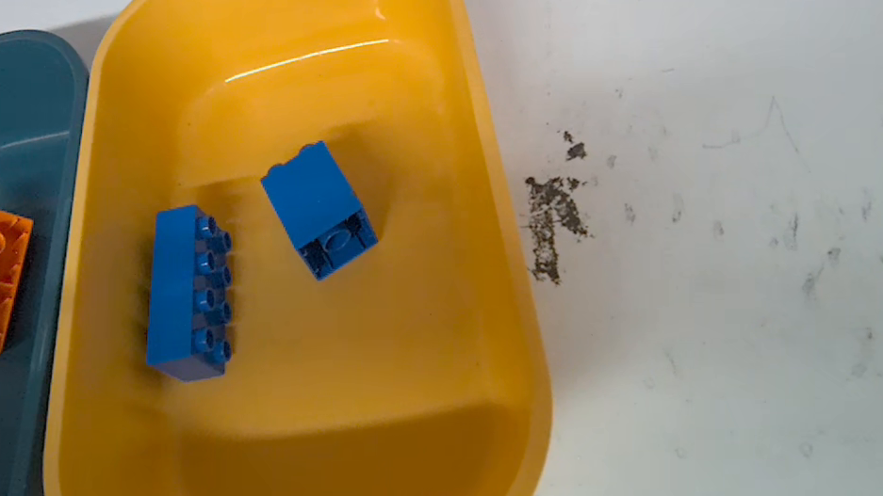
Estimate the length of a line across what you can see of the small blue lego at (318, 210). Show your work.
Real span ≈ 3.1 cm
Endpoints: (286, 230), (353, 190)
Apparent span = sqrt((353 - 286)^2 + (230 - 190)^2) = 78 px
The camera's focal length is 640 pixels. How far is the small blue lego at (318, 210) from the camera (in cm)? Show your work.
Distance = focal length * real span / apparent span = 640 * 3.1 / 78 = 25.4 cm
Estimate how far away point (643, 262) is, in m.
0.255
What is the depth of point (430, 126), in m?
0.302
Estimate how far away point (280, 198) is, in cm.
26.4
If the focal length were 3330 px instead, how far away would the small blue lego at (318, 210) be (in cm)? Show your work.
Distance = focal length * real span / apparent span = 3330 * 3.1 / 78 = 132.3 cm
